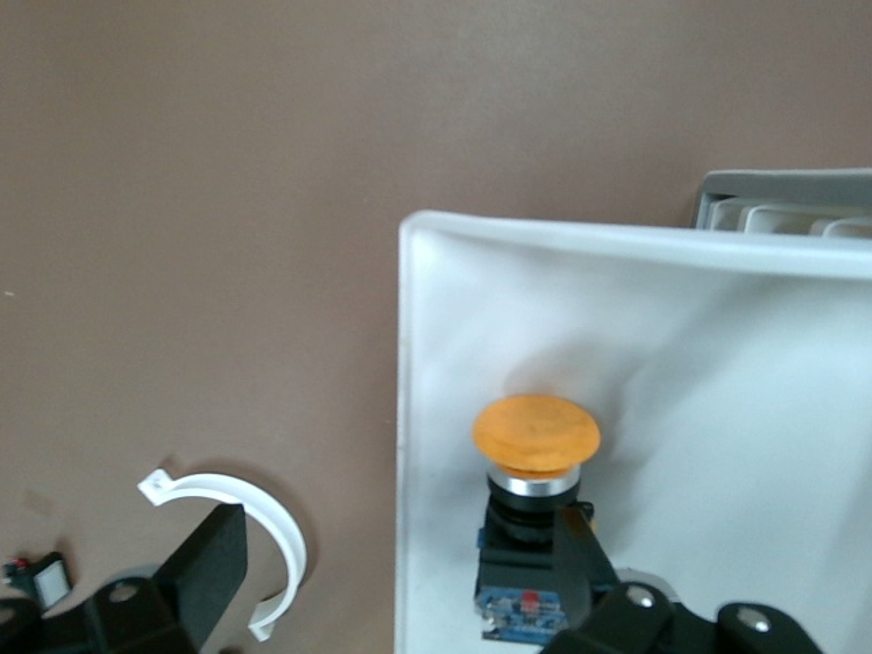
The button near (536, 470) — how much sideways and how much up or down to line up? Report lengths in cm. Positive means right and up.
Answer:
+4.2, +1.3
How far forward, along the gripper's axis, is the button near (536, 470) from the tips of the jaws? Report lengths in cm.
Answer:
0.8
